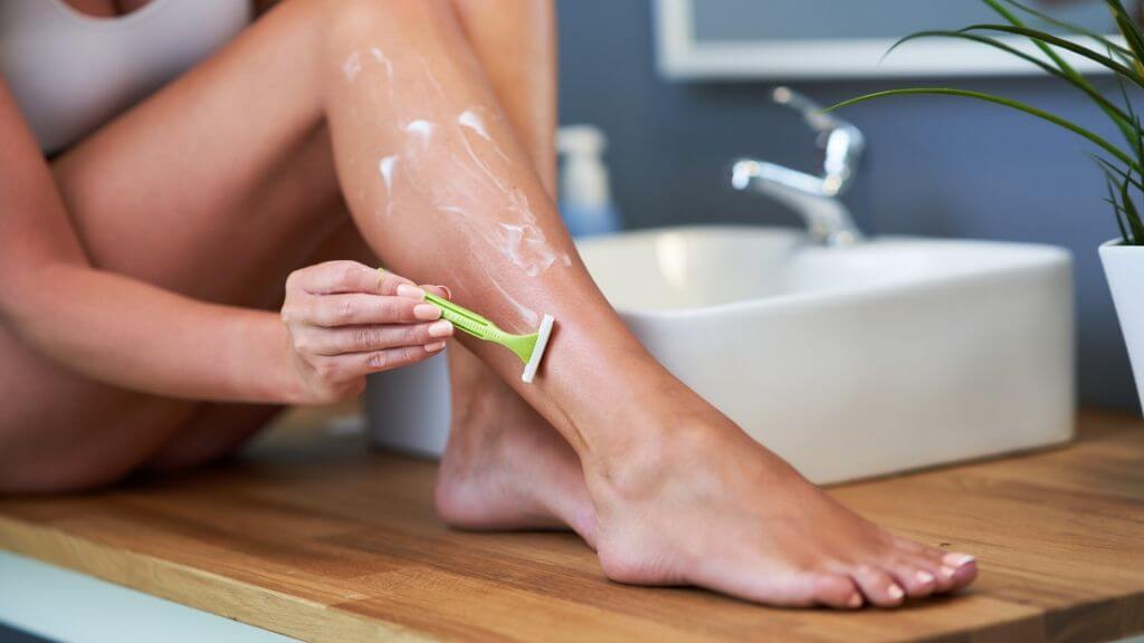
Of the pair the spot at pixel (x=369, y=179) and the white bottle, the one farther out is the white bottle.
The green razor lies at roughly 1.41 m from the camera.
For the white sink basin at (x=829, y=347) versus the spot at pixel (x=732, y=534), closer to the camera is the spot at pixel (x=732, y=534).
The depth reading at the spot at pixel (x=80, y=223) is 1.62 m.
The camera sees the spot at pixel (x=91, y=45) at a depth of 1.67 m.
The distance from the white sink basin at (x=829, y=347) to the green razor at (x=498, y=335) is 0.28 m.
